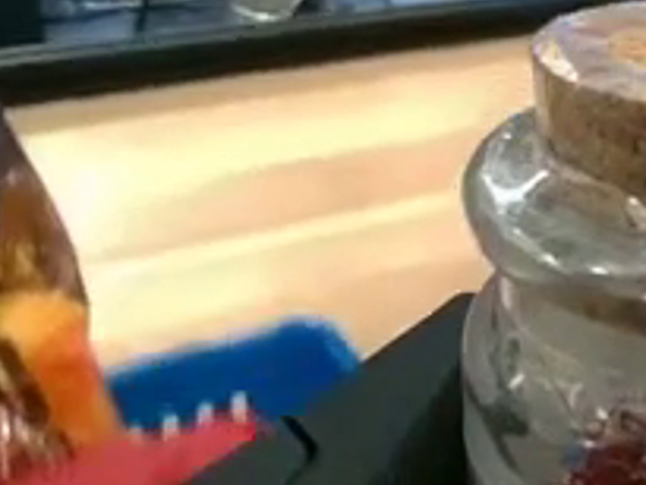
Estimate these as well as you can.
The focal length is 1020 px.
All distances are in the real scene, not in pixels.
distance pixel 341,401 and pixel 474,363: Looks like 11 millimeters.
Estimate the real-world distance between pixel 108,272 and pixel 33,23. 2634 millimeters or so.
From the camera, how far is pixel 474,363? Its depth is about 82 millimeters.
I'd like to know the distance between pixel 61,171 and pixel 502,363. About 371 millimeters apart.
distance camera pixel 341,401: Somewhere near 81 millimeters.
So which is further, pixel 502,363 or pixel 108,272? Pixel 108,272 is deeper.
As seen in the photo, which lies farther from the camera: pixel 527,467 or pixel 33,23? Pixel 33,23 is deeper.
